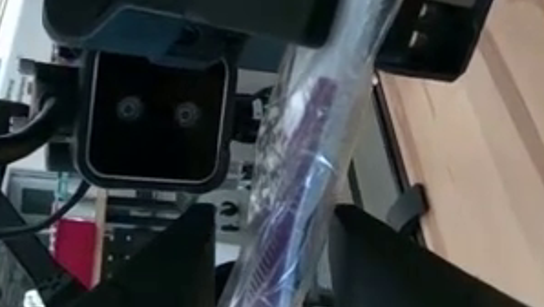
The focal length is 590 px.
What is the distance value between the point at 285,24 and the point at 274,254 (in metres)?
0.04

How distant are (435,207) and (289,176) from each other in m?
0.40

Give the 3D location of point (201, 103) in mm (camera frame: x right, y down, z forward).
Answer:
(-20, -14, 168)

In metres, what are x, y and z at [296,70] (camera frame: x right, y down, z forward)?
(0.004, -0.013, 0.096)

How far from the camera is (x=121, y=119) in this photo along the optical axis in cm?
16.2

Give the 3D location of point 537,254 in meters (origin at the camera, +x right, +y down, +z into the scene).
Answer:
(0.158, 0.060, 0.374)

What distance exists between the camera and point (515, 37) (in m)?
0.41

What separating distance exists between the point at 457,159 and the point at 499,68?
0.07 meters

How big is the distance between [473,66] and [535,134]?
0.09m

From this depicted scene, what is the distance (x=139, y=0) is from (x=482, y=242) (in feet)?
1.20

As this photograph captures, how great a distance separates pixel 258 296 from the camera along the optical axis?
10.2cm

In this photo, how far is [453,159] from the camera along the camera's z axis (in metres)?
0.46

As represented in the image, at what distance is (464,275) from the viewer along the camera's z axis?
80 mm

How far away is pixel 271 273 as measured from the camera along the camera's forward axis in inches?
3.96

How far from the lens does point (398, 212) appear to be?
1.697ft

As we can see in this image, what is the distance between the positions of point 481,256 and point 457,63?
0.27 metres

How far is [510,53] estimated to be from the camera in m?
0.41

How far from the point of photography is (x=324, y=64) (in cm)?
9.2
